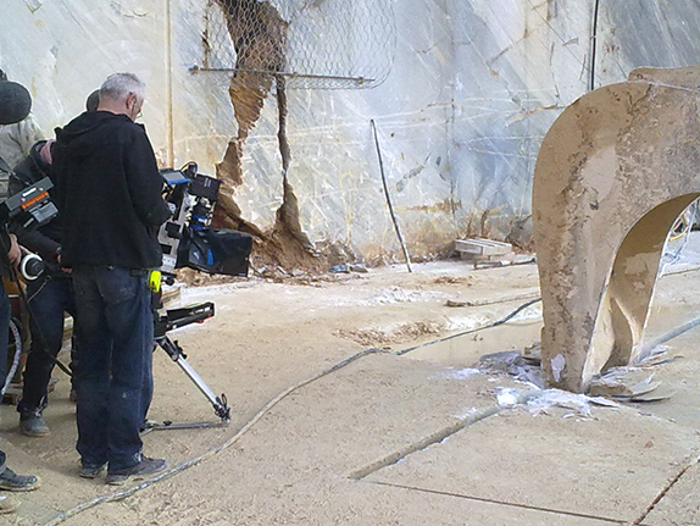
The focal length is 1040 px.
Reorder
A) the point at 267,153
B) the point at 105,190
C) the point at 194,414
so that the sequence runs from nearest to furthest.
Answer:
the point at 105,190 → the point at 194,414 → the point at 267,153

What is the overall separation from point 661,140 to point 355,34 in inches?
208

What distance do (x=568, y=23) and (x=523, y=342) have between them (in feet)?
19.5

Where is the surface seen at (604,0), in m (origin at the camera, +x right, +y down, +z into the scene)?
(2.89, -2.98, 11.86)

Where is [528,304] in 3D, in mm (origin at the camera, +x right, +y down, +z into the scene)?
(1323, 308, 7670)

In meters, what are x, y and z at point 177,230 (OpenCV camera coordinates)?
(-0.74, -0.14, 4.43)

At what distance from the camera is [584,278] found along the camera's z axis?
16.4 ft

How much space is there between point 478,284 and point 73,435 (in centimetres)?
493

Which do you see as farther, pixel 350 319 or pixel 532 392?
pixel 350 319

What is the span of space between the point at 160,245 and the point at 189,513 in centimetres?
118

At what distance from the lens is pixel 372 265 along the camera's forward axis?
389 inches

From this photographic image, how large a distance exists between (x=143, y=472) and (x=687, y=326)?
425 cm

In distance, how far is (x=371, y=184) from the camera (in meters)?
9.80

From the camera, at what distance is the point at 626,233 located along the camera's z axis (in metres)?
4.83

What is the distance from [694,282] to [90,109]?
6269mm

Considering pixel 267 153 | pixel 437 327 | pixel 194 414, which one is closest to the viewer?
pixel 194 414

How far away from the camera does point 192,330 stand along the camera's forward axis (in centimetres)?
682

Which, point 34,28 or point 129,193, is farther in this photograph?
point 34,28

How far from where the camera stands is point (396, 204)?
10.0m

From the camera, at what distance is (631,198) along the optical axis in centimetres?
475

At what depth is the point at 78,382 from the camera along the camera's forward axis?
4135 millimetres

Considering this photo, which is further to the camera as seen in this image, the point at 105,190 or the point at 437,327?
the point at 437,327

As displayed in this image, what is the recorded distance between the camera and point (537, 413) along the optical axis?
482 centimetres
